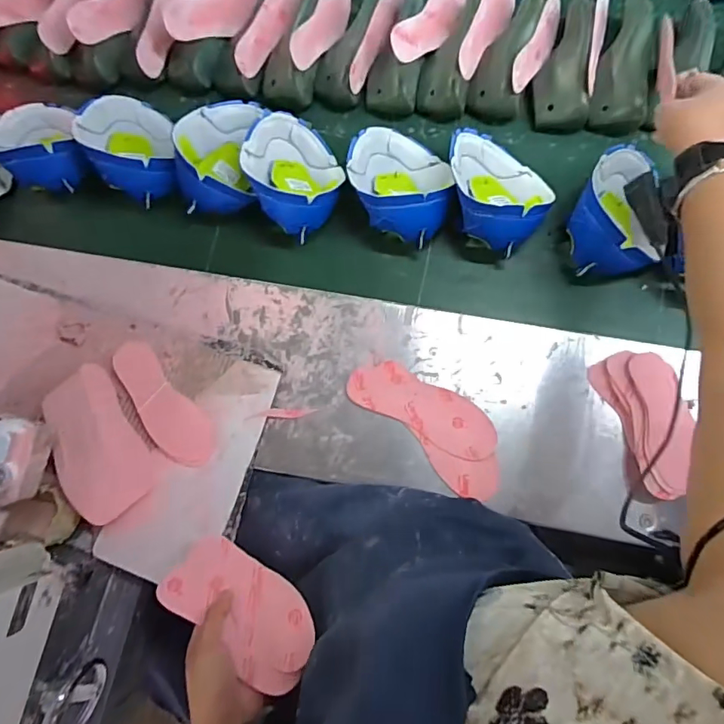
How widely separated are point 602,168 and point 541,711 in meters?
0.593

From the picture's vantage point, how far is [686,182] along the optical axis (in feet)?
1.443

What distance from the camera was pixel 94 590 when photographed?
0.603m

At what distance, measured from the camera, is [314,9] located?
0.675 m

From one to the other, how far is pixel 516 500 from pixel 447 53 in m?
0.599

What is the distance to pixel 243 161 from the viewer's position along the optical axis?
0.614 meters

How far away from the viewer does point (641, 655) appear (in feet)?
0.640

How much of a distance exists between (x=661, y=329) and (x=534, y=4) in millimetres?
466

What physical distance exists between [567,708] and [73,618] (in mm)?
590

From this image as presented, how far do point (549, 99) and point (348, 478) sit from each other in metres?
0.565

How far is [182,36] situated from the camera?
67.3 cm

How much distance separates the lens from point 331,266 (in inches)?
25.96

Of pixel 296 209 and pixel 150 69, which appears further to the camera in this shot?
pixel 150 69

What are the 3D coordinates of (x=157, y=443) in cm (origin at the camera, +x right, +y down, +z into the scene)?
(-25.8, 10.3, 61.0)

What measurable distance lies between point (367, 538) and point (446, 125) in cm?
56.5

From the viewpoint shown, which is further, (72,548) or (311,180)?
(311,180)

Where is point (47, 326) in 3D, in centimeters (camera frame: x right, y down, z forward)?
(-41.4, -4.7, 63.6)

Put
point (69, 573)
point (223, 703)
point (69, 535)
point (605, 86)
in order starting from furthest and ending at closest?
point (605, 86)
point (69, 535)
point (69, 573)
point (223, 703)

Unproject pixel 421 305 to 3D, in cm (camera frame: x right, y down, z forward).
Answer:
(8.1, -7.7, 65.2)

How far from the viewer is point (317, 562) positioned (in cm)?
54.7

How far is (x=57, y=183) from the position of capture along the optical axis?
27.02 inches

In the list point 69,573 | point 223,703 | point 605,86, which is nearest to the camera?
point 223,703

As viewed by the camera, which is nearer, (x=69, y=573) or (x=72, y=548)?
(x=69, y=573)
